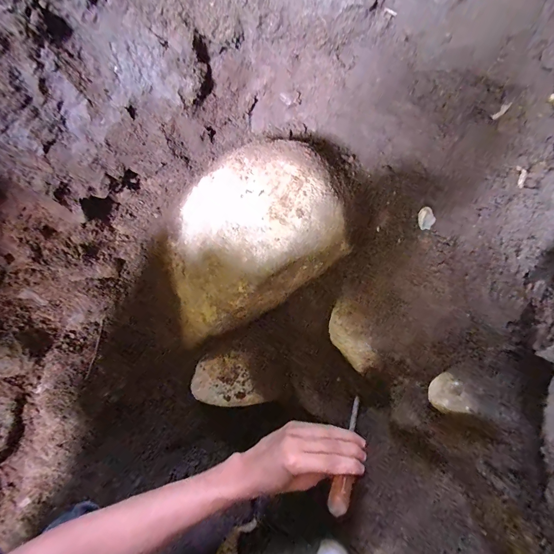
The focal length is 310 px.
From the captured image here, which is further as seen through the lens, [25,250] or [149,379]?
[149,379]

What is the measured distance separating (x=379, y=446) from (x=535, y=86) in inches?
18.65

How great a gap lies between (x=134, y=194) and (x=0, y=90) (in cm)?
21.9

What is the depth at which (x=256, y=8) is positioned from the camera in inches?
14.92

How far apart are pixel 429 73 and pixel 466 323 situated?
299 millimetres

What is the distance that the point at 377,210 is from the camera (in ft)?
1.53

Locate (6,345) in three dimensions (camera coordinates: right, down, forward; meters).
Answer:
(-0.407, 0.103, 0.474)

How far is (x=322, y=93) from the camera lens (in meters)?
0.44

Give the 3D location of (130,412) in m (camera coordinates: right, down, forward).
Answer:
(-0.249, 0.230, 0.534)

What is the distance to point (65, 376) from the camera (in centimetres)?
49.0

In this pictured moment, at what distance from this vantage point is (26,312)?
0.49 m

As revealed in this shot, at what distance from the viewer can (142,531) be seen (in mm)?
334

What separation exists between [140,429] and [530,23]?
2.470 ft

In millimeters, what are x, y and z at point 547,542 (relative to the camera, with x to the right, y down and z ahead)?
(267, 262, 310)

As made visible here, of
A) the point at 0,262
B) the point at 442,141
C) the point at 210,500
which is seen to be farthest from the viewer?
the point at 0,262

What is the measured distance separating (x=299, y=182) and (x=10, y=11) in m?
0.34

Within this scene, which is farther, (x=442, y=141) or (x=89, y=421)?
(x=89, y=421)

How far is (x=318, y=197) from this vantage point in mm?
391

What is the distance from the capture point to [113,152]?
1.459 ft

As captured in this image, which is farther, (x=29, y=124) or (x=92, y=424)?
(x=92, y=424)

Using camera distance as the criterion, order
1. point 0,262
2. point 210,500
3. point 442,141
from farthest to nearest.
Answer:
point 0,262
point 442,141
point 210,500

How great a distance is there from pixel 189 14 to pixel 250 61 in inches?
3.58

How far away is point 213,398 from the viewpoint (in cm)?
48.8
